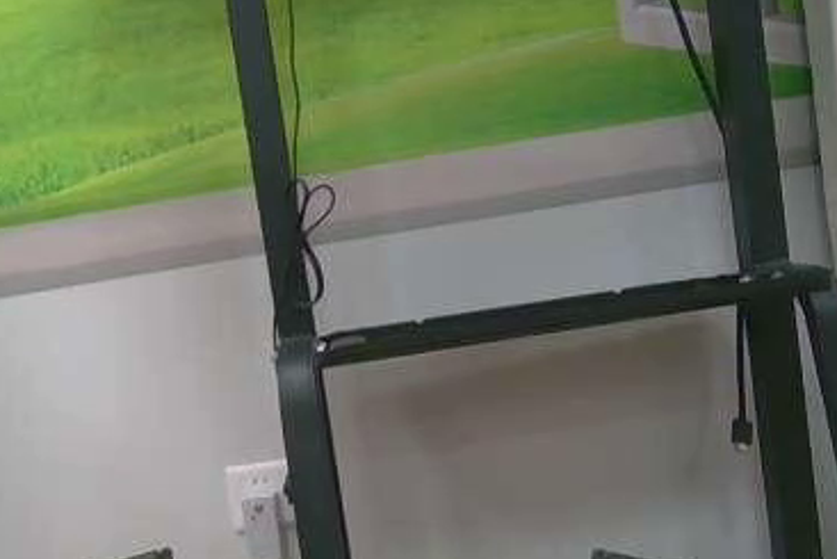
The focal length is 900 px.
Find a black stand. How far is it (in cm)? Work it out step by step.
Pixel: (774, 286)
Endpoints: (277, 353), (827, 273)
Apparent span = √((827 - 277)² + (353 - 273)²) = 556 px
Real span ≈ 53.0 cm
Depth = focal length × real span / apparent span = 900 × 53.0 / 556 = 85.8 cm
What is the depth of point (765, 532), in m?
1.123
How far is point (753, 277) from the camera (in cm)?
86.0
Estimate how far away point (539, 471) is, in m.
1.127
